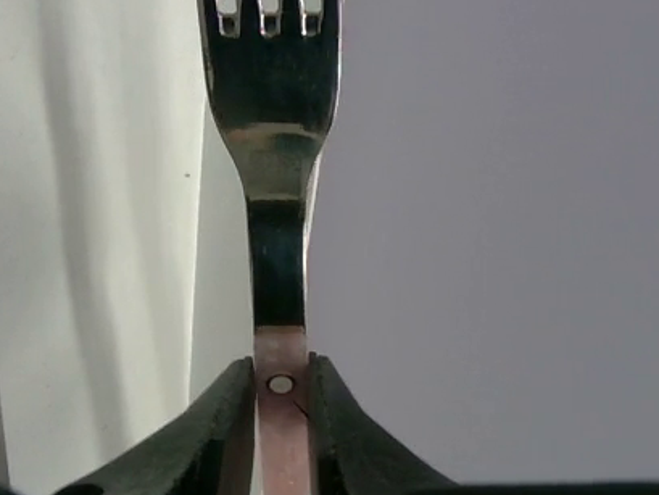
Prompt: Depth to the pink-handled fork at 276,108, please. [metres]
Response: 0.109 m

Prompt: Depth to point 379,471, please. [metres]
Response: 0.080 m

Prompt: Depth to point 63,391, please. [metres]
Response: 0.162 m

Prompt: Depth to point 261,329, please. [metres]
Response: 0.127 m

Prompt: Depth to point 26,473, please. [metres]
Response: 0.155 m

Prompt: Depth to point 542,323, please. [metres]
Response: 0.254 m

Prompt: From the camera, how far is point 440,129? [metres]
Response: 0.245 m

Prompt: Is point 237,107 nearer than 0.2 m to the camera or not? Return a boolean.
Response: True

